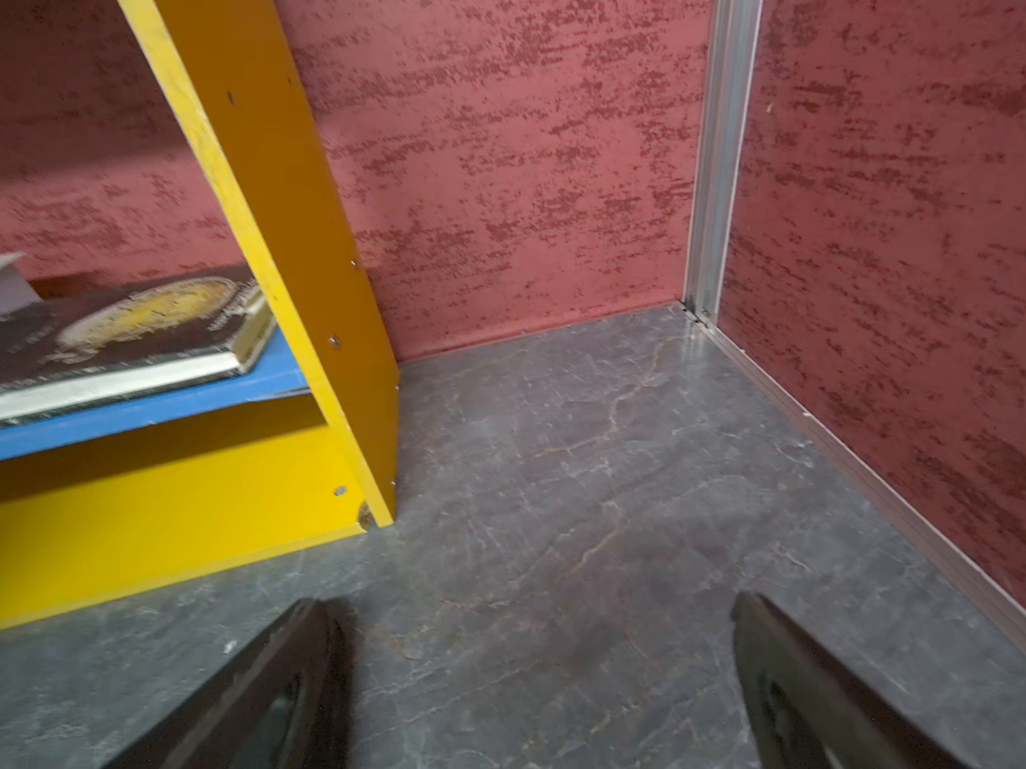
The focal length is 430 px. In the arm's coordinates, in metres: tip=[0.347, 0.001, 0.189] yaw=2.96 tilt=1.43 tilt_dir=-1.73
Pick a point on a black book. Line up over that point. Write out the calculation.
Black book: at (113, 345)
Spot straight below the gripper: below the image
Error right in the image ≈ -0.251 m
Error up in the image ≈ 0.171 m
Image right, in the arm's axes = (cos(yaw), sin(yaw)) = (cos(2.96), sin(2.96)) = (-0.984, 0.181)
Image up, in the arm's axes = (-sin(yaw), cos(yaw)) = (-0.181, -0.984)
Move = error right · image right + error up · image up = -0.251 · (-0.984, 0.181) + 0.171 · (-0.181, -0.984) = (0.216, -0.214) m
Goal = tip + move = (0.347, 0.001) + (0.216, -0.214) = (0.563, -0.213) m
Length of the move = √(0.216² + (-0.214)²) = 0.304 m
Lined up already (within 0.02 m)? 0.304 ≥ 0.02, so no
